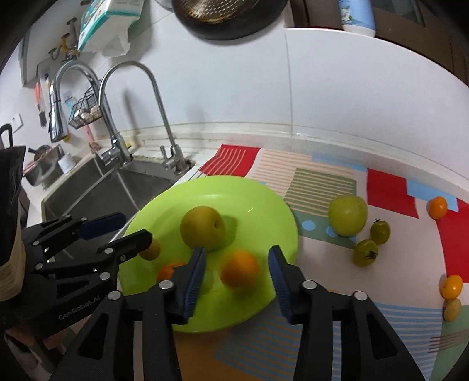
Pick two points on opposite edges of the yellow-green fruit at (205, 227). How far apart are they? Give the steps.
True size ≈ 4.8 cm
Opposite edges: (180, 223), (225, 231)
Apparent size = √((225 - 180)² + (231 - 223)²) = 46 px
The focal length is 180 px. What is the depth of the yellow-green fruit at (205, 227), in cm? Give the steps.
Depth = focal length · true size / apparent size = 180 · 4.8 / 46 = 18.8 cm
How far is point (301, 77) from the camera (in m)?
0.24
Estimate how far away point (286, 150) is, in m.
0.33
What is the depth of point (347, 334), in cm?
5.1
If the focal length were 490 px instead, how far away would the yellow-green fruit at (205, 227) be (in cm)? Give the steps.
Depth = focal length · true size / apparent size = 490 · 4.8 / 46 = 51.1 cm
